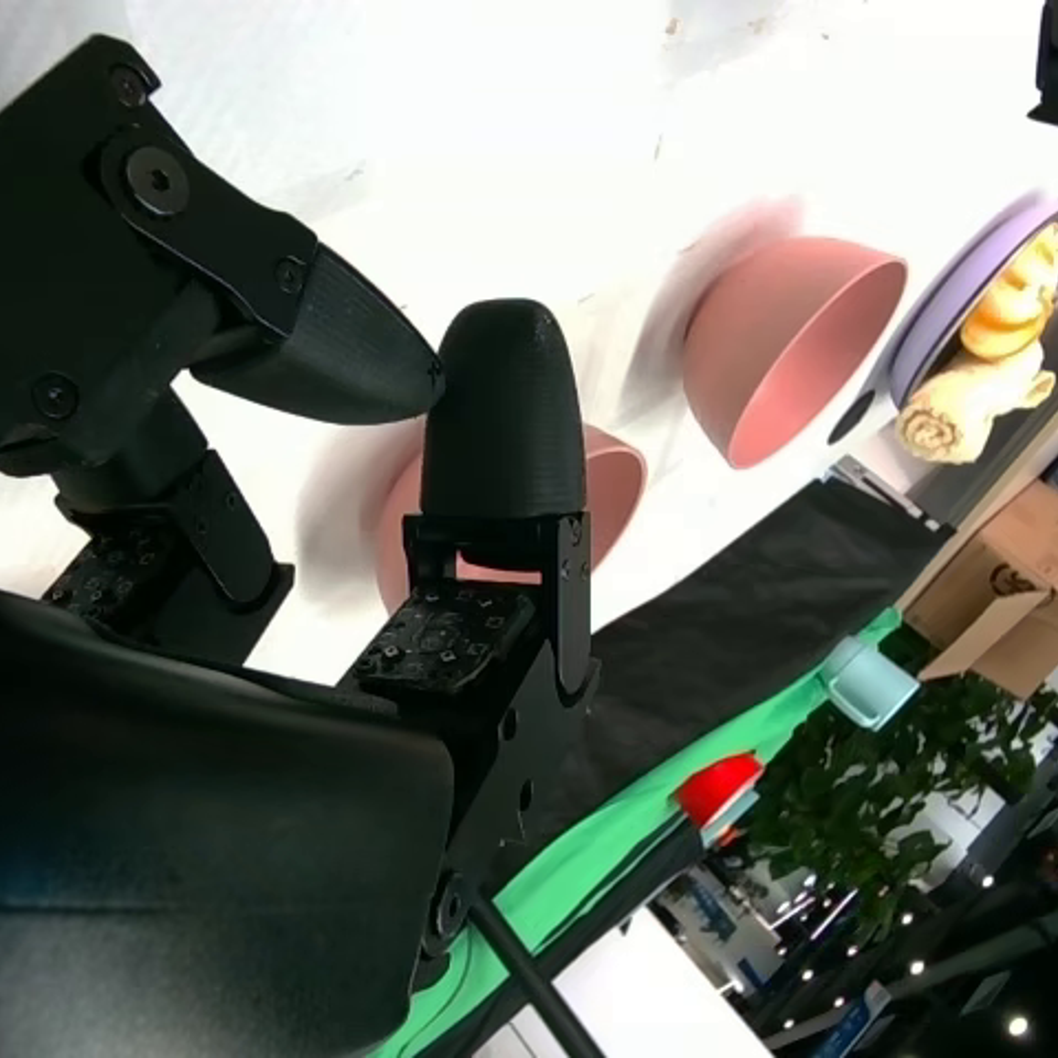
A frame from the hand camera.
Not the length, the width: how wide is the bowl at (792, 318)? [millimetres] 101 millimetres.
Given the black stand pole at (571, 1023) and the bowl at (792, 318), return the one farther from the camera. The black stand pole.
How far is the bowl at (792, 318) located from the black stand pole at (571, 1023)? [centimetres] 65.2 centimetres.
